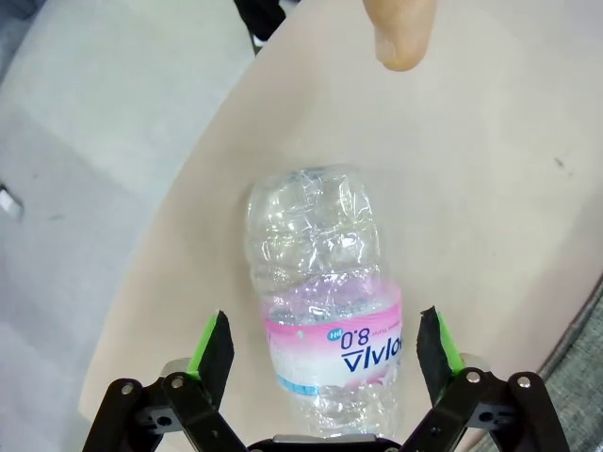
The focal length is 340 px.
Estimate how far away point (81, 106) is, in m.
0.94
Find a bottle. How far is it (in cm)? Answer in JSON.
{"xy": [332, 306], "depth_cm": 12.1}
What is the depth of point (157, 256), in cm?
15.9
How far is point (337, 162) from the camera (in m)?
0.15
